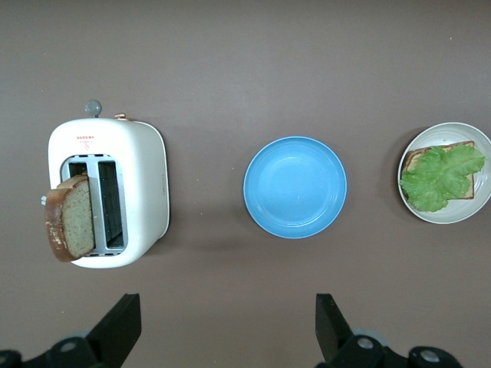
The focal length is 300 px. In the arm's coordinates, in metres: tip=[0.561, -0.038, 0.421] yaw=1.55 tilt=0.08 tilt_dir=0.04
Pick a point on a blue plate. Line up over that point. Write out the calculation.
Blue plate: pixel (295, 176)
Going straight down, the gripper lands at: (241, 181)
Gap right in the image ≈ 0.107 m
Gap up in the image ≈ 0.008 m
Image right, in the arm's axes = (cos(yaw), sin(yaw)) = (cos(1.55), sin(1.55)) = (0.021, 1.000)
Image up, in the arm's axes = (-sin(yaw), cos(yaw)) = (-1.000, 0.021)
Move = gap right × image right + gap up × image up = 0.107 × (0.021, 1.000) + 0.008 × (-1.000, 0.021) = (-0.006, 0.107) m
New position = tip + move = (0.561, -0.038) + (-0.006, 0.107) = (0.555, 0.069) m
Length of the move = √((-0.006)² + 0.107²) = 0.107 m
Lined up before moving (within 0.02 m)? 0.107 ≥ 0.02, so no
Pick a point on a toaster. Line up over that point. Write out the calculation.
Toaster: pixel (120, 151)
Going straight down, the gripper lands at: (241, 181)
Gap right in the image ≈ -0.167 m
Gap up in the image ≈ 0.072 m
Image right, in the arm's axes = (cos(yaw), sin(yaw)) = (cos(1.55), sin(1.55)) = (0.021, 1.000)
Image up, in the arm's axes = (-sin(yaw), cos(yaw)) = (-1.000, 0.021)
Move = gap right × image right + gap up × image up = -0.167 × (0.021, 1.000) + 0.072 × (-1.000, 0.021) = (-0.076, -0.165) m
New position = tip + move = (0.561, -0.038) + (-0.076, -0.165) = (0.485, -0.203) m
Length of the move = √((-0.076)² + (-0.165)²) = 0.182 m
Lined up before moving (within 0.02 m)? 0.182 ≥ 0.02, so no
